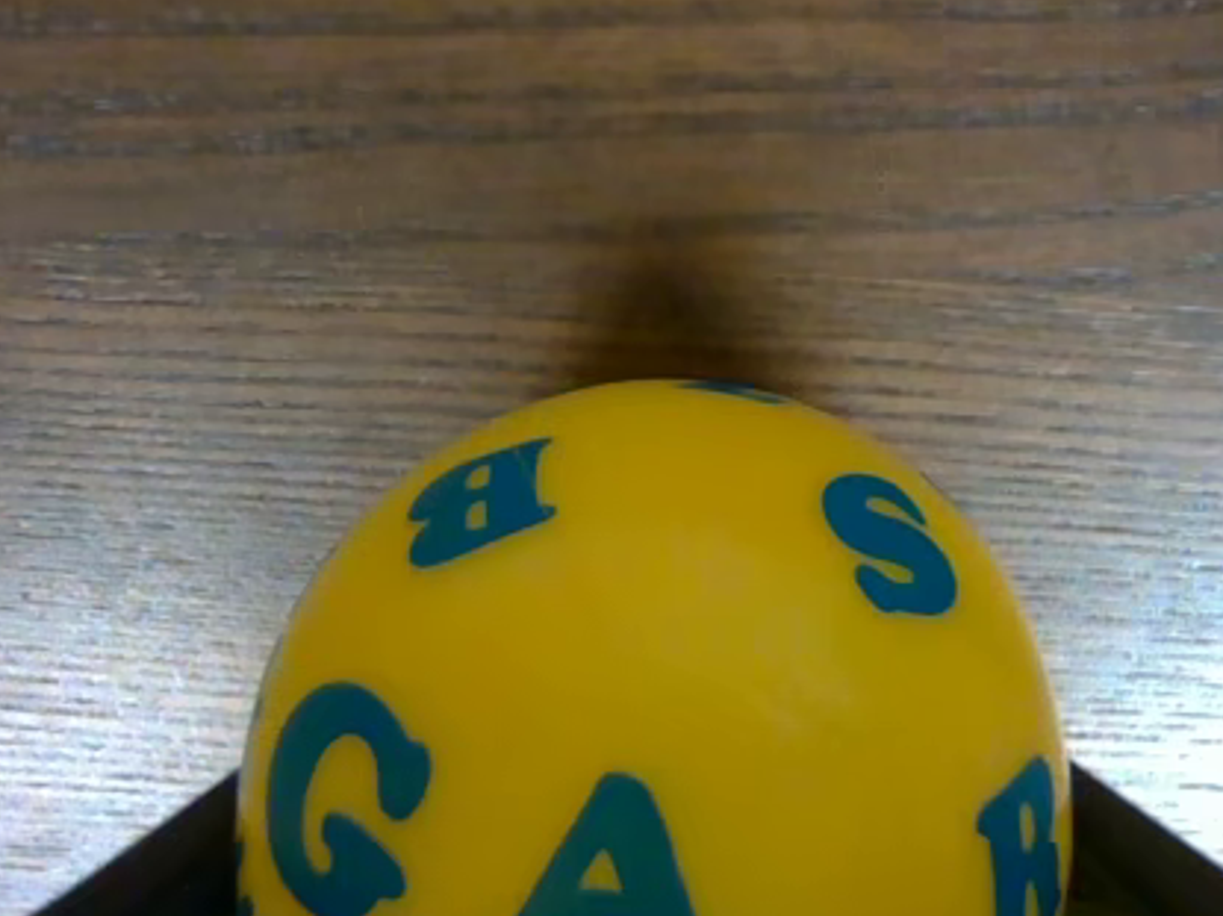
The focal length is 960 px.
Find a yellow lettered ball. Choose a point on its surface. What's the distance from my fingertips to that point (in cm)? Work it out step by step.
Where the fingertips would meet: at (654, 770), depth ≈ 9.5 cm
Yellow lettered ball: at (655, 728), depth ≈ 6.3 cm
Forward = object depth − fingertip depth = 6.3 − 9.5 = -3.2 cm
Right of the fingertips ≈ 0.0 cm
Down from the fingertips ≈ -1.4 cm
Total distance = √(forward² + right² + down²) = √((-3.2)² + 0.0² + (-1.4)²) = 3.5 cm
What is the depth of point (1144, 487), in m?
0.11
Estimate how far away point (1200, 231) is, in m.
0.10
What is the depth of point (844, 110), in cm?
9.9
